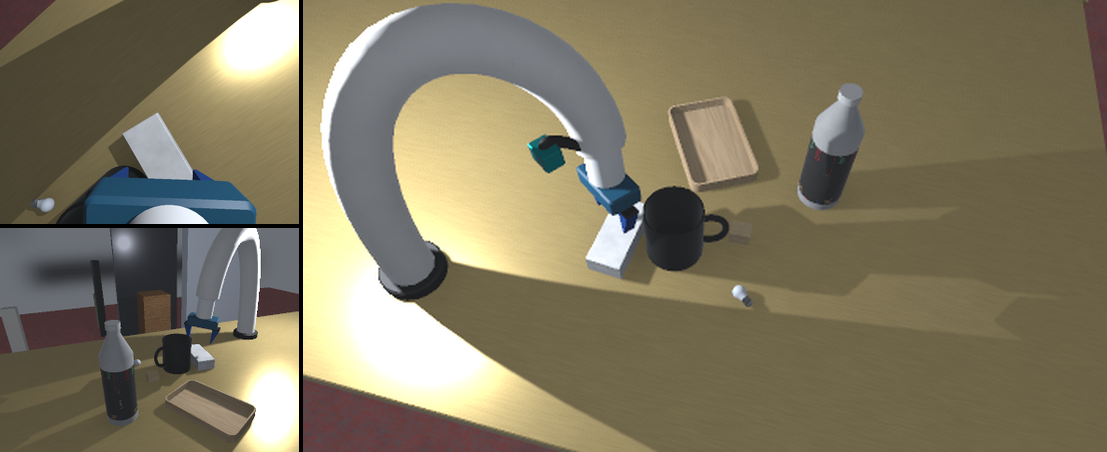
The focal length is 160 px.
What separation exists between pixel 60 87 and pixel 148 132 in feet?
0.536

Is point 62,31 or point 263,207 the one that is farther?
point 62,31

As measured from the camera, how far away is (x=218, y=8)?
0.709 feet

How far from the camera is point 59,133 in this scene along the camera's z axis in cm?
25.1

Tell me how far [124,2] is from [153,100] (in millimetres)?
154

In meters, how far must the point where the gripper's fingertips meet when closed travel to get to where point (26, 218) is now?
0.263

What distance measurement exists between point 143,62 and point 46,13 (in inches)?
7.10

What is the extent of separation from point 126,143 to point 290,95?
0.231 meters

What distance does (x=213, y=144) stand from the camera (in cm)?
21.7

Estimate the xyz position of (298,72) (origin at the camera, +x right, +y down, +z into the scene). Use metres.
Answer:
(0.193, -0.051, 0.202)

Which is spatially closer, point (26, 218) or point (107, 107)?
point (107, 107)

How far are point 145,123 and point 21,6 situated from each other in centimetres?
169.9

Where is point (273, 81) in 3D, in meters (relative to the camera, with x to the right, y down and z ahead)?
(0.163, -0.040, 0.206)

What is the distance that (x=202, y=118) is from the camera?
21.9cm

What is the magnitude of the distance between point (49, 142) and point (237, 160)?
0.283 m

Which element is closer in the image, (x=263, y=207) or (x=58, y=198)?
(x=263, y=207)

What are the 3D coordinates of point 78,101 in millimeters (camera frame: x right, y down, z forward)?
(-111, -17, 246)

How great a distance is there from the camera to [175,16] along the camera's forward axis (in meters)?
0.224

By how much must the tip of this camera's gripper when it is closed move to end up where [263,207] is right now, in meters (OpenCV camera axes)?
(0.140, 0.062, 0.051)

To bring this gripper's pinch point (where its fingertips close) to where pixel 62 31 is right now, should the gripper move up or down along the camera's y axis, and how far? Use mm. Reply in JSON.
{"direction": "up", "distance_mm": 192}

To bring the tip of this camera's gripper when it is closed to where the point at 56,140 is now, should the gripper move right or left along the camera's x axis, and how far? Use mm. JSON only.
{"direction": "left", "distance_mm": 160}

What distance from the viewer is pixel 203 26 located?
8.62 inches

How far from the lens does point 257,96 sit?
20.9cm

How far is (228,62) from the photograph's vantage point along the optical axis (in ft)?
0.703

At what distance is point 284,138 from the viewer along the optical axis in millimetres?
205
